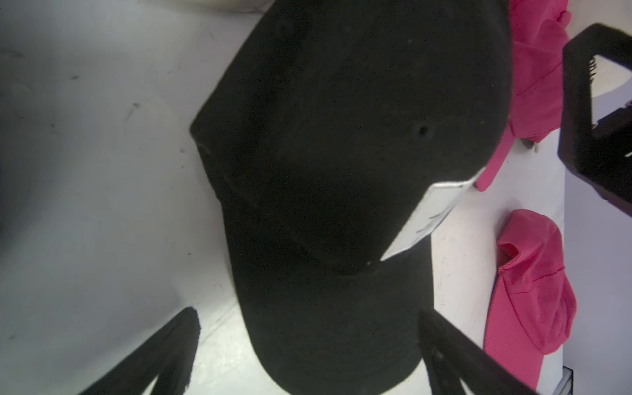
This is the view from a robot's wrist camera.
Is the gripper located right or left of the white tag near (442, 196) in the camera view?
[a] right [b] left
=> b
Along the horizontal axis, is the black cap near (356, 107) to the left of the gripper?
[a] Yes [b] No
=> b
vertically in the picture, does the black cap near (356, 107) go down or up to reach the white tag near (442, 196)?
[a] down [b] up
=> a
